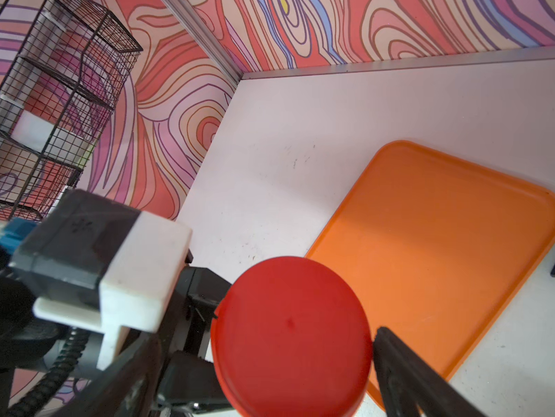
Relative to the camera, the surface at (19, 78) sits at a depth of 403 millimetres.
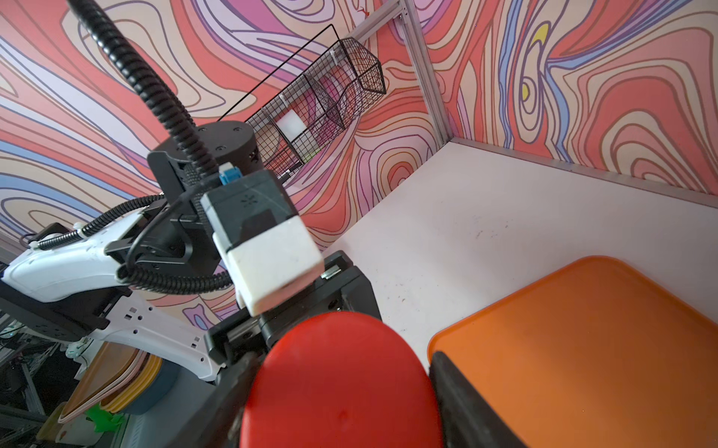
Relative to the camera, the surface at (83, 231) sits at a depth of 262 millimetres.
